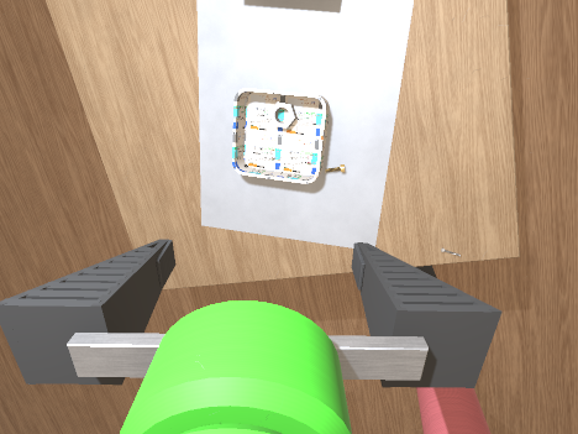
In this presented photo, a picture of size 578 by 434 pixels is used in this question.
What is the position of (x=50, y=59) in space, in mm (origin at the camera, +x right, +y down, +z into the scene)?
(-884, -581, 1225)

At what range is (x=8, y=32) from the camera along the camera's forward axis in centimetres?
123.0

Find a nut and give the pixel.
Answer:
(276, 118)

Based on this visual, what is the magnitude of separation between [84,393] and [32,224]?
0.937 metres

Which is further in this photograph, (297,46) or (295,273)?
(295,273)

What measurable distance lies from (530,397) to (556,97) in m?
1.025

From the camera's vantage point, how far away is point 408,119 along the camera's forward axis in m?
0.436

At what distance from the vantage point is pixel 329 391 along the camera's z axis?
0.083 meters

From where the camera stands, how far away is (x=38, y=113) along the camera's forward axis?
1306 mm

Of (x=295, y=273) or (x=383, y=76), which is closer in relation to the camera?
(x=383, y=76)

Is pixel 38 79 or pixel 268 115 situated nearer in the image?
pixel 268 115

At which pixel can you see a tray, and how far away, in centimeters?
(276, 142), 48.3 centimeters

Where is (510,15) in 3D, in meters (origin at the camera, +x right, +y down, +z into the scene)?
(0.592, -0.538, 0.871)

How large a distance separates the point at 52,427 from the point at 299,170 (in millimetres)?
2349

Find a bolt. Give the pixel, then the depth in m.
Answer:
[336,168], 0.470 m

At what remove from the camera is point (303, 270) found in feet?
1.776

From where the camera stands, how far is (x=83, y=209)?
1.401 metres

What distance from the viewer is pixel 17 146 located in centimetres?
138.0

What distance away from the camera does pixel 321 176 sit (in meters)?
0.486

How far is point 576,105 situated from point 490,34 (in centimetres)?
75.6
